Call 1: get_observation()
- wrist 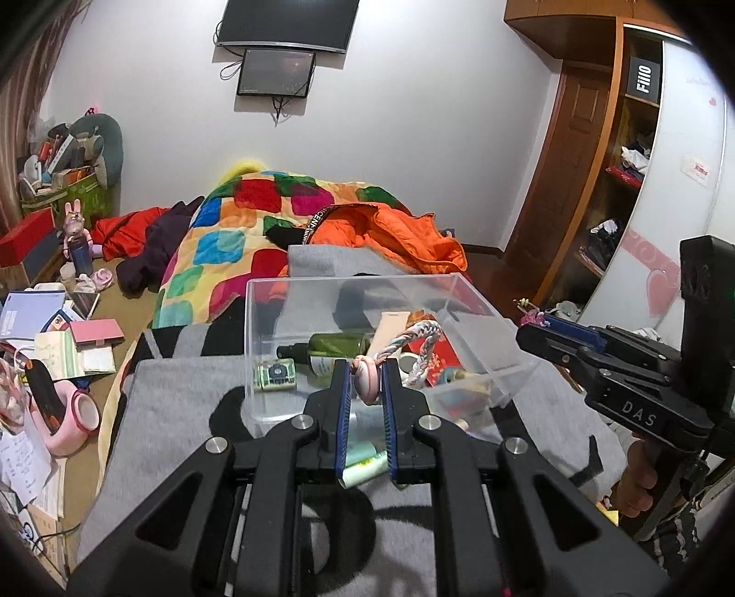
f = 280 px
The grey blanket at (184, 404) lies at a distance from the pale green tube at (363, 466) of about 168 mm.
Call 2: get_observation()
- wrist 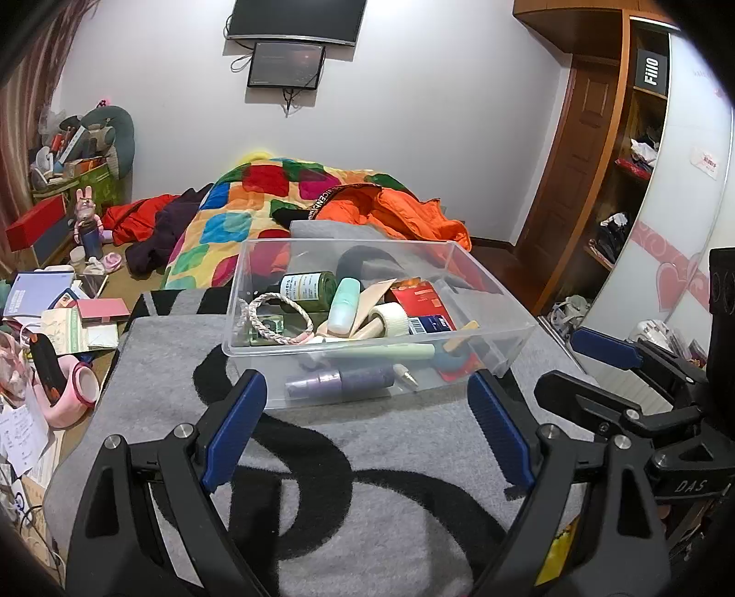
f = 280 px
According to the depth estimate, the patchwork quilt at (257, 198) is 723 mm from the camera.
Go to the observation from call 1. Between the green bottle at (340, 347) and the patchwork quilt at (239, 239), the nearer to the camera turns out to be the green bottle.
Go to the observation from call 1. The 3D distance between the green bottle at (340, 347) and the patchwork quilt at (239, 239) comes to 530 mm.
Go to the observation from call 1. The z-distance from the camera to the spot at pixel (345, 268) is 439 mm.
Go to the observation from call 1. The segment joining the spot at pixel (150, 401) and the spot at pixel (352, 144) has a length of 1722 mm.
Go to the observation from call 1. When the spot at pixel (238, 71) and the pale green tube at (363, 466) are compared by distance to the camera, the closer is the pale green tube at (363, 466).
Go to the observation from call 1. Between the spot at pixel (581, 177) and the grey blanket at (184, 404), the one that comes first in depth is the grey blanket at (184, 404).
